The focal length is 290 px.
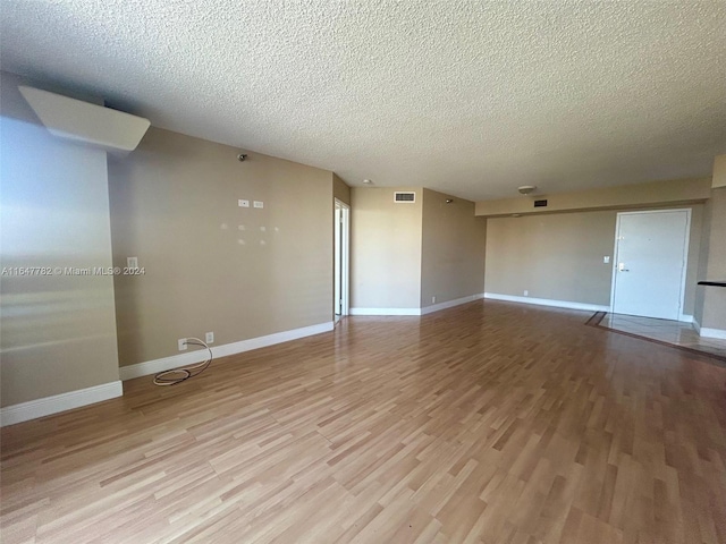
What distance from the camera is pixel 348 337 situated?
4.42 metres

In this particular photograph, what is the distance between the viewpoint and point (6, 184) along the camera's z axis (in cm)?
208

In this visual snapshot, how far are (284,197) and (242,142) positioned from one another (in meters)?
0.88

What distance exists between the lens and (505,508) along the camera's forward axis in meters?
1.48

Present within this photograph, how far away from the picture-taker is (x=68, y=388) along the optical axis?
7.73 ft

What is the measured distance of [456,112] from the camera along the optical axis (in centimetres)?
258

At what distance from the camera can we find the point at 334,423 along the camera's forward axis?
220 cm

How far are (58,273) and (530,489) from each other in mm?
3625

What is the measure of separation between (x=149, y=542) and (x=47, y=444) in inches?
53.1

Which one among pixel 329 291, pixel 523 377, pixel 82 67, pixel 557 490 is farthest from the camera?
pixel 329 291

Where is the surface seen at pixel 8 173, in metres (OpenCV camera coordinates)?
(-2.56, -0.71, 2.08)

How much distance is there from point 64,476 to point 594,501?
2.98m

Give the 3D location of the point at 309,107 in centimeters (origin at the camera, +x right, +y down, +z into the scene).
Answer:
(-47, -145, 252)

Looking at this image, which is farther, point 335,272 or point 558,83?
point 335,272

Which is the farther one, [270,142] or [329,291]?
[329,291]

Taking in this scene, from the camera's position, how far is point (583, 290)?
257 inches

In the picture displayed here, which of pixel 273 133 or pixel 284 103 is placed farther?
pixel 273 133

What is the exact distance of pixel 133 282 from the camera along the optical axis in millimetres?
2887

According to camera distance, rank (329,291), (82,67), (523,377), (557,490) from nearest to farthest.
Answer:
(557,490) < (82,67) < (523,377) < (329,291)

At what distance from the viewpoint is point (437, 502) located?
1.50 metres

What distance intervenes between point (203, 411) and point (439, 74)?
3.15 meters

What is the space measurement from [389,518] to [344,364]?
6.50ft

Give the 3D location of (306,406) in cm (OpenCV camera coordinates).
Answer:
(-48, 114, 244)
